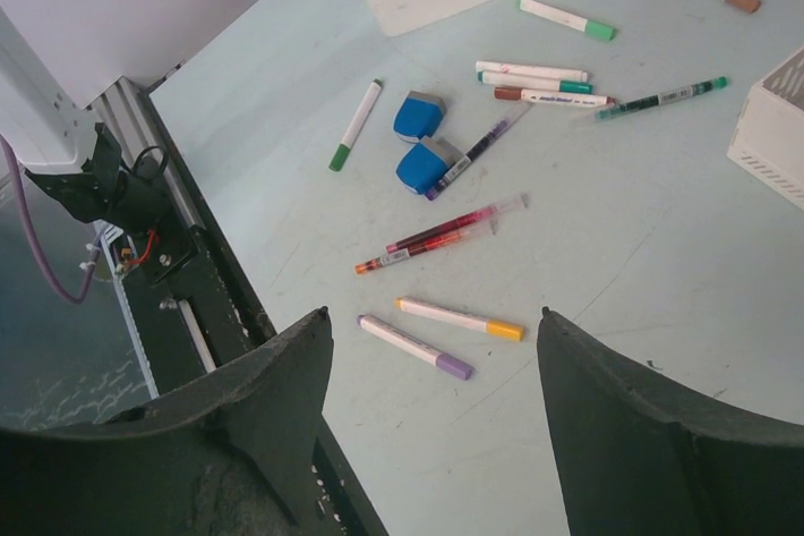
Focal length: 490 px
<question>Going 30 centimeters along the direction the fingers point: short of the purple-capped marker at pixel (379, 329) still? Answer yes or no.</question>
<answer>No</answer>
<question>I need to center on the purple-capped marker at pixel (379, 329). Shift left or right?</question>
<answer>Left</answer>
